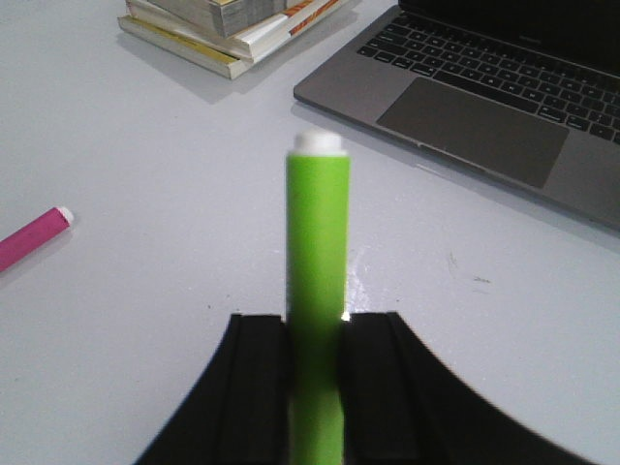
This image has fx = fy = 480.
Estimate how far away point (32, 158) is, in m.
0.370
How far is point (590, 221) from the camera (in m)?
0.343
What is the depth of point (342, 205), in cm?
10.5
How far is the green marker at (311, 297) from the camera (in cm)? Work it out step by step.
Real span ≈ 1.4 cm
Opposite edges: (286, 297), (345, 297)
Span in pixels = 345 - 286 = 59 px
Depth = focal length * real span / span in pixels = 480 * 1.4 / 59 = 11.4 cm
